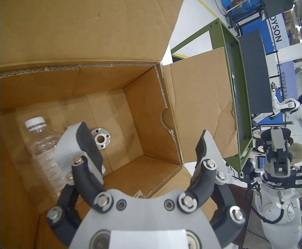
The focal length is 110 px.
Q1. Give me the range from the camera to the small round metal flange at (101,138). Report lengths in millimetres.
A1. 266 millimetres

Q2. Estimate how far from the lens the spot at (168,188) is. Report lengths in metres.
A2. 0.222 metres

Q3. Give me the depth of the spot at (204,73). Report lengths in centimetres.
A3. 20.9 centimetres

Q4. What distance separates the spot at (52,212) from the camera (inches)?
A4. 2.5 inches

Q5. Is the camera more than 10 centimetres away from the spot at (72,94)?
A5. yes

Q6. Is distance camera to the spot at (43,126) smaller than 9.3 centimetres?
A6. no

